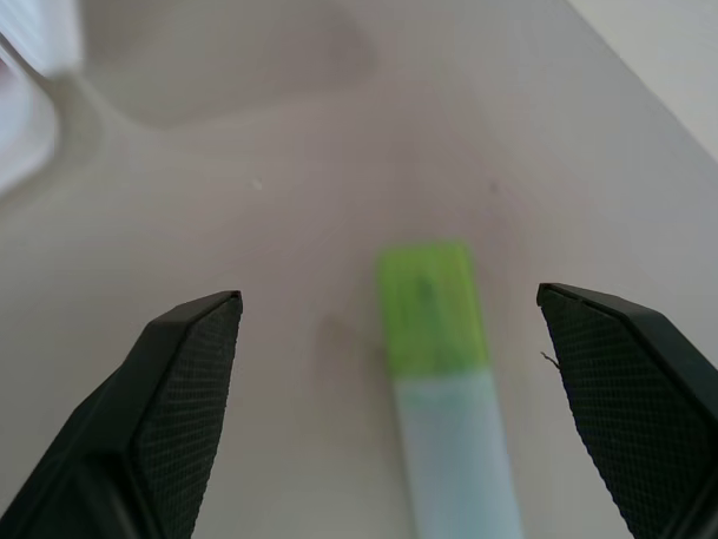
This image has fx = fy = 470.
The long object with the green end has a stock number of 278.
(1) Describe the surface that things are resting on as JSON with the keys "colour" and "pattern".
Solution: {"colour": "light grey", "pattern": "plain"}
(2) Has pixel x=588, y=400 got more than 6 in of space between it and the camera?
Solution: no
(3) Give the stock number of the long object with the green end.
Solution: 278
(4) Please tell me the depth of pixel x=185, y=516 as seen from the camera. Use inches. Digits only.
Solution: 2.7
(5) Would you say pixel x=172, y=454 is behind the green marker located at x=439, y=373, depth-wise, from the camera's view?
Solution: no
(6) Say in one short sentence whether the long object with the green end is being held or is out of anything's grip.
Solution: It is not being held by anything.
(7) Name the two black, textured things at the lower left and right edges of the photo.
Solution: Gripper fingers
